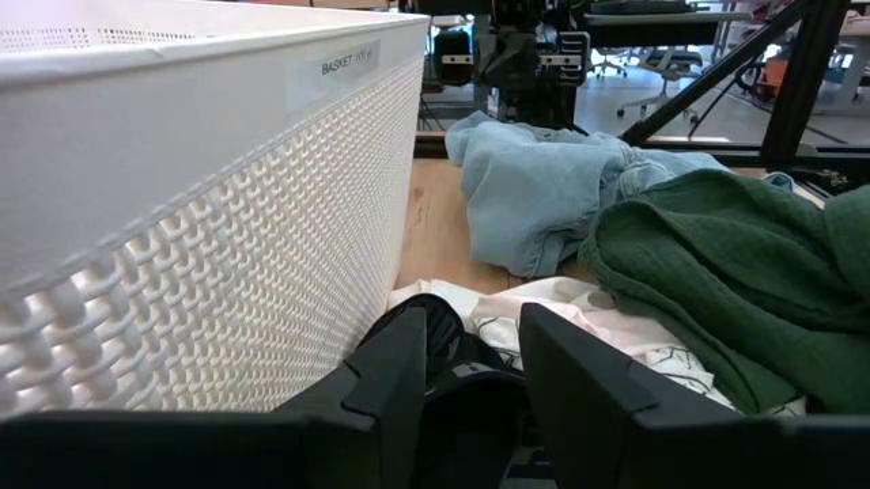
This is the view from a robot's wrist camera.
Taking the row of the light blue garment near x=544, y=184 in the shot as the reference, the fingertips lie below it.
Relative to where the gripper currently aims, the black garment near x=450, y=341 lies 0.2 inches left and 2.6 inches down.
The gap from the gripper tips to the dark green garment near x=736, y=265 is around 8.8 inches.
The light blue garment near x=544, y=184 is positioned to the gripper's right.
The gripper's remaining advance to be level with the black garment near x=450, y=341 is 3.8 inches.
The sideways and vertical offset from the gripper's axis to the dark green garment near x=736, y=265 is 6.5 inches right and 1.7 inches down.
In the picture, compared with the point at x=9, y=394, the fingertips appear higher.
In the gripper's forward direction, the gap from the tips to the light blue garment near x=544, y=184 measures 11.2 inches.
